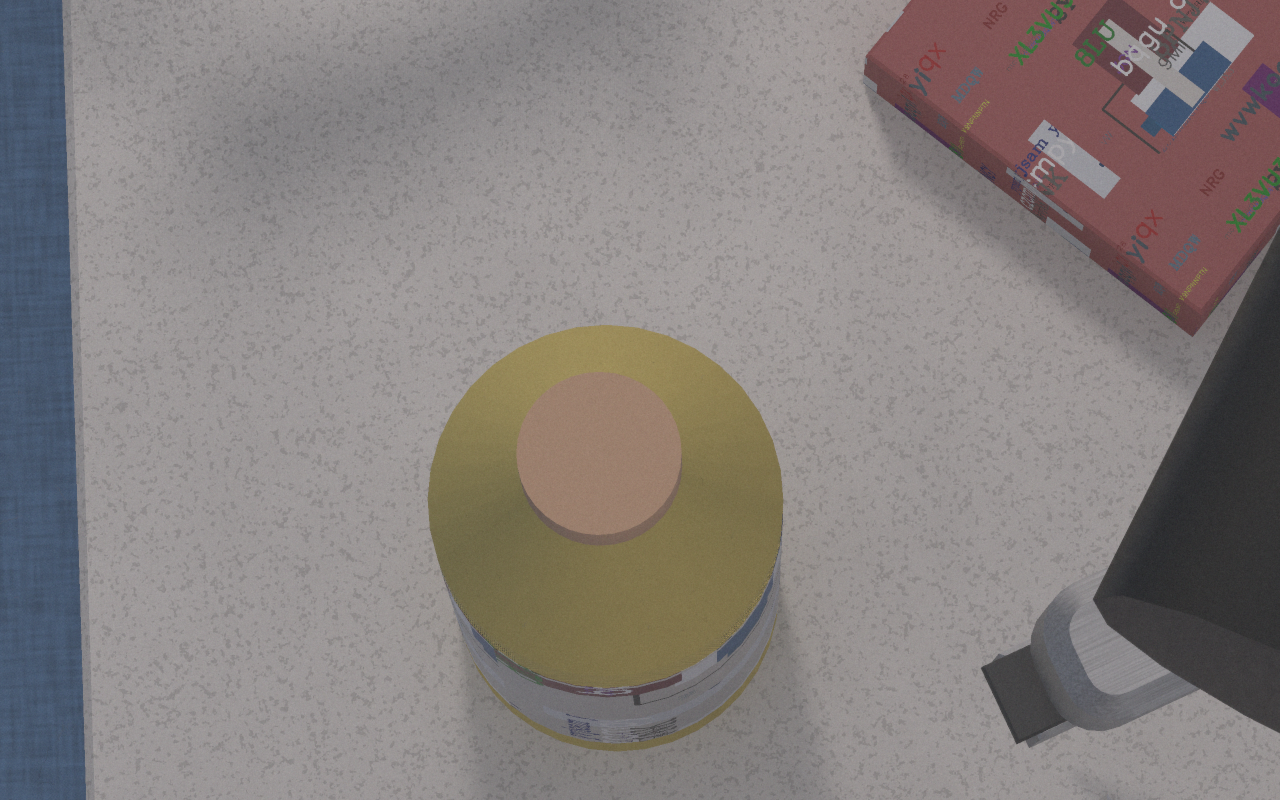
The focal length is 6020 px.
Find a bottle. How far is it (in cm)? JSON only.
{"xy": [610, 535], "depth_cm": 109.2}
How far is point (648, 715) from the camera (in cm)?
120.6
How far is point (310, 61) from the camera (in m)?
1.287
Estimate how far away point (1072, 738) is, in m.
1.260
